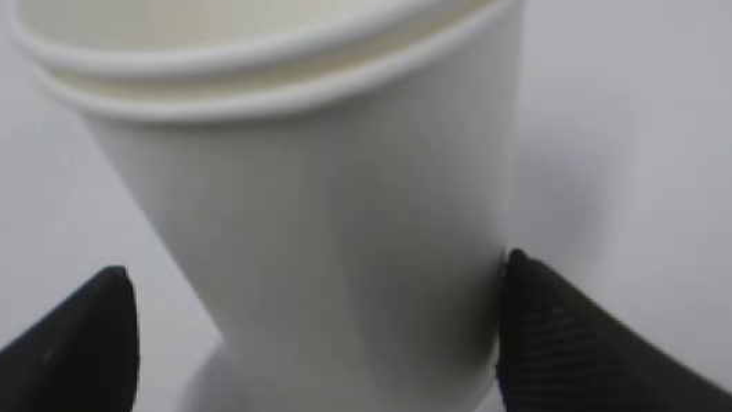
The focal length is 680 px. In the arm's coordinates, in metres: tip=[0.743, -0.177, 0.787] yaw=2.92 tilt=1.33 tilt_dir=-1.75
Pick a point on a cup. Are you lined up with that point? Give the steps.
Cup: pixel (308, 176)
Where the gripper would land if lowered straight down: (337, 390)
Gap right in the image ~ 0.006 m (measured in the arm's xy plane; from this camera angle, the point appears left of the landing spot)
Gap up in the image ~ -0.016 m (measured in the arm's xy plane; from this camera angle, the point appears above the landing spot)
Image right, in the arm's axes = (cos(yaw), sin(yaw)) = (cos(2.92), sin(2.92)) = (-0.976, 0.220)
Image up, in the arm's axes = (-sin(yaw), cos(yaw)) = (-0.220, -0.976)
Move = gap right * image right + gap up * image up = 0.006 * (-0.976, 0.220) + (-0.016) * (-0.220, -0.976) = (-0.002, 0.017) m
Goal = tip + move = (0.743, -0.177) + (-0.002, 0.017) = (0.741, -0.160) m
Length of the move = sqrt((-0.002)**2 + 0.017**2) = 0.017 m
Lined up (within 0.02 m)? 0.017 < 0.02, so yes
